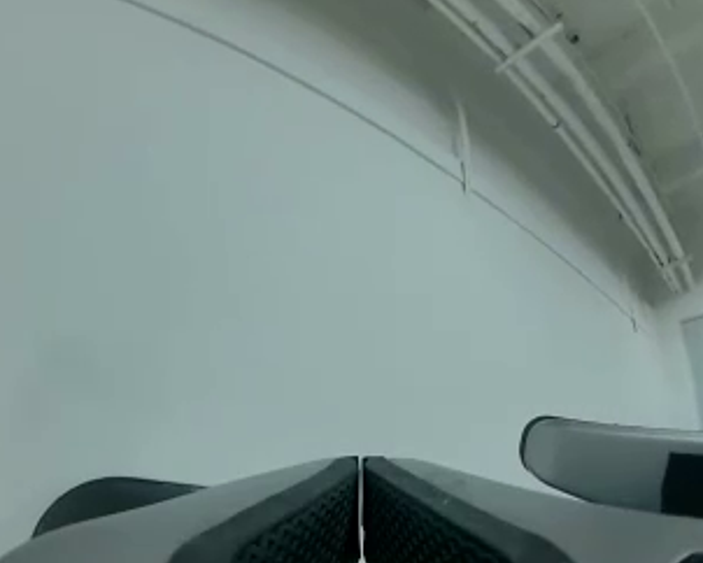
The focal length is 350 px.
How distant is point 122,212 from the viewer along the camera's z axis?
0.630 m

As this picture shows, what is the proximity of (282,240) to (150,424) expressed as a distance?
0.490m

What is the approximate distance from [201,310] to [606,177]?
98.22 inches

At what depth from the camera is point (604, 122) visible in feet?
5.387

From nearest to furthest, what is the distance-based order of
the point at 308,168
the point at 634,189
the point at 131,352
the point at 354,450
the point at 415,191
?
the point at 131,352, the point at 354,450, the point at 308,168, the point at 415,191, the point at 634,189

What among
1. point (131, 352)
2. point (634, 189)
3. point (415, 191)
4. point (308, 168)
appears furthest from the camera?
point (634, 189)

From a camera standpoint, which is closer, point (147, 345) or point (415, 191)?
point (147, 345)

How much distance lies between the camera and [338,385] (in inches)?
31.11

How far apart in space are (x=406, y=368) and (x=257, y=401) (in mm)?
421

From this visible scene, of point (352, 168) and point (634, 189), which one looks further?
point (634, 189)

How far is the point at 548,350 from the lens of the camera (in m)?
1.438

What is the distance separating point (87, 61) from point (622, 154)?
8.637 ft

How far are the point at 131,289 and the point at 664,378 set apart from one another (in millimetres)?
4235

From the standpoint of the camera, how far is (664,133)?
101.96 inches

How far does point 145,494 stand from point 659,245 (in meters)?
3.767

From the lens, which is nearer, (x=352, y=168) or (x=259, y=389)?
(x=259, y=389)

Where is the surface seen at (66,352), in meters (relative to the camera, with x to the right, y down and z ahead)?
(-0.486, 0.119, 0.499)

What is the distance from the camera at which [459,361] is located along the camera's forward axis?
1.063m

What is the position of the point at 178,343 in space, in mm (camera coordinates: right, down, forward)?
(-327, 116, 619)

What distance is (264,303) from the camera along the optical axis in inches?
29.55

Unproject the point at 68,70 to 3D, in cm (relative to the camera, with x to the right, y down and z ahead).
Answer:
(-66.8, -50.1, 63.0)

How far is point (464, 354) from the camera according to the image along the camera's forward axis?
1.087 m

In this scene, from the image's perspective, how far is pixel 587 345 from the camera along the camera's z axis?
1.732 meters
